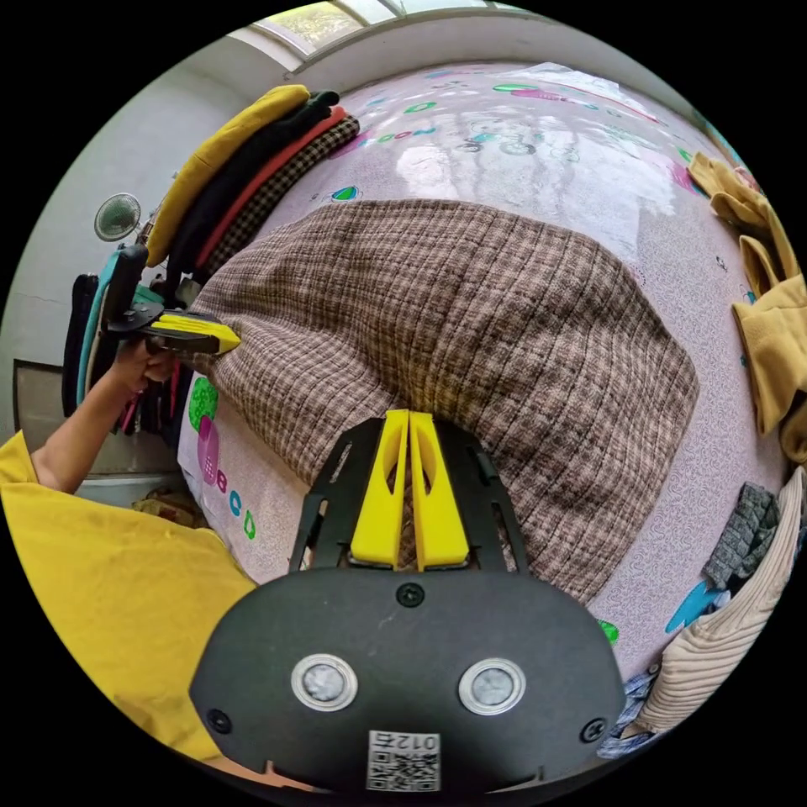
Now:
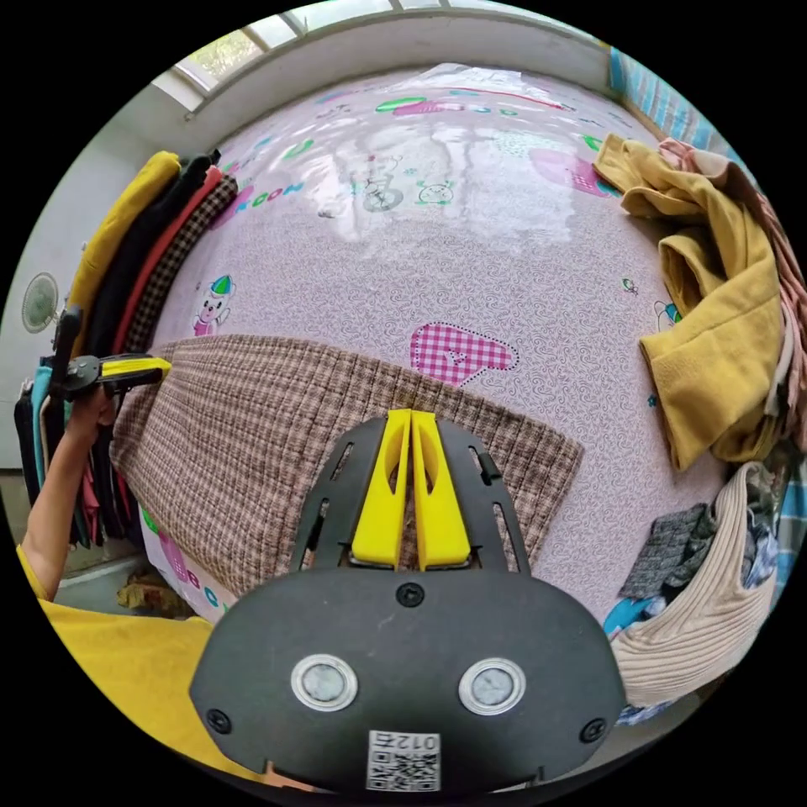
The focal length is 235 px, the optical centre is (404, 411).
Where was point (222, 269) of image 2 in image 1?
[346, 183]
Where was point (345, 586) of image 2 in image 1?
on the gripper
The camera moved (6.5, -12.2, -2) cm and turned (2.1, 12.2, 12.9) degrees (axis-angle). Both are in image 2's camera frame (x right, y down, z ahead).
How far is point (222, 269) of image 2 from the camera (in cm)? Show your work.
In image 1: (346, 183)
Lens distortion: too large to triangulate
Estimated depth ≈ 31.5 cm
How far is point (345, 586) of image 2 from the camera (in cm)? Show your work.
In image 1: it moves with the camera, so can't triangulate
Estimated depth ≈ 4.5 cm
